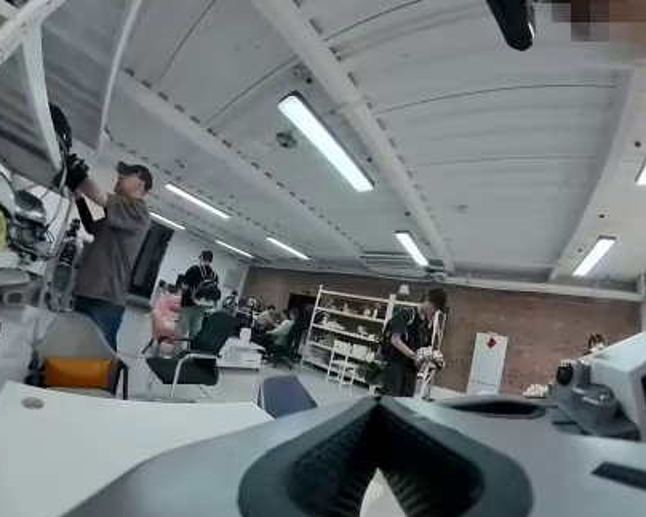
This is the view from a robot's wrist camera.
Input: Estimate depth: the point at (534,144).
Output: 147 cm
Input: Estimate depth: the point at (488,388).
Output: 297 cm
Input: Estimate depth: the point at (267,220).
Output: 515 cm
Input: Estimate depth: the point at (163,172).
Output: 421 cm
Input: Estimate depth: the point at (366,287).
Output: 512 cm
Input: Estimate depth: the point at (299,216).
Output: 422 cm
